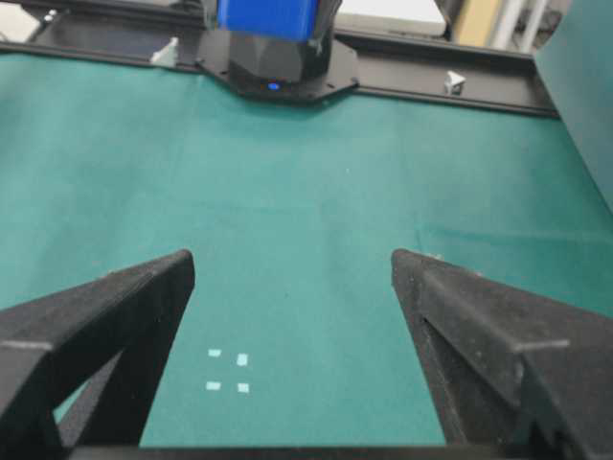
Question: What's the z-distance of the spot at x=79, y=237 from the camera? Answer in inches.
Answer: 20.0 inches.

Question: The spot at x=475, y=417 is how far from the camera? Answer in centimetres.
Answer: 11.7 centimetres.

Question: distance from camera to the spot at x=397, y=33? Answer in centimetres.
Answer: 100.6 centimetres.

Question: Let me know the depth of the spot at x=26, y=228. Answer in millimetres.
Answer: 504 millimetres.

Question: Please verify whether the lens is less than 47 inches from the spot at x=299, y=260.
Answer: Yep.

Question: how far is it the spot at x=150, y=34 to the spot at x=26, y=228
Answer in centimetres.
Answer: 38.0 centimetres.

